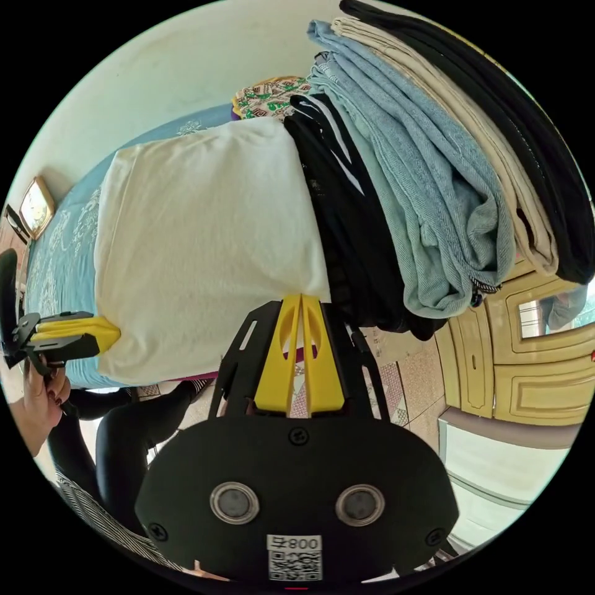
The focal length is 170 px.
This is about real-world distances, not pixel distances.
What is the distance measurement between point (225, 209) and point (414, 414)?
121.7 cm

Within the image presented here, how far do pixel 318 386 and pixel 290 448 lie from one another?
2.8 centimetres

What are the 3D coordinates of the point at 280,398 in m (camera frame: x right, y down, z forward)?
(-0.007, 0.037, 0.061)

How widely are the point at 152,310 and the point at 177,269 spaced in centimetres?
5.2

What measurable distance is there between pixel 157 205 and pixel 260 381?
0.763 ft

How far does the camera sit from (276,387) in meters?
0.065

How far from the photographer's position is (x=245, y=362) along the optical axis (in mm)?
74

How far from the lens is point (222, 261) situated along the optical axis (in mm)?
159

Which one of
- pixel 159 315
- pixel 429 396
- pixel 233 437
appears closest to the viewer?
pixel 233 437

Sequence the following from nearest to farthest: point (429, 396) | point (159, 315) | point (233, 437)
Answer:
point (233, 437) → point (159, 315) → point (429, 396)

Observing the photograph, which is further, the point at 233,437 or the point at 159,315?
the point at 159,315

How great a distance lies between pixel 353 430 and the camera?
0.045 m

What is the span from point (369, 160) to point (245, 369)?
0.595 ft

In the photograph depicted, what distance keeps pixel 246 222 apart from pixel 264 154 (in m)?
0.110

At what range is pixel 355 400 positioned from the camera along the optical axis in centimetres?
6.0

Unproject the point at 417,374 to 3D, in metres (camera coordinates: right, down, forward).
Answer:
(0.663, 0.395, 0.801)

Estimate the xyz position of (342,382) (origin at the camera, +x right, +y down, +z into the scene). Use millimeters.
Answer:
(18, 33, 67)

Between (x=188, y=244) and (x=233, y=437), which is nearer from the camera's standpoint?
(x=233, y=437)

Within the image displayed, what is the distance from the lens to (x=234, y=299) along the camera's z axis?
159 millimetres

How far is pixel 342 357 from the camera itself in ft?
0.251

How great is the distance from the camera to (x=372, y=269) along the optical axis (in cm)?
16.6

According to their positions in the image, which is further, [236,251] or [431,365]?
[431,365]

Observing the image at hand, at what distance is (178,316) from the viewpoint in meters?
0.150
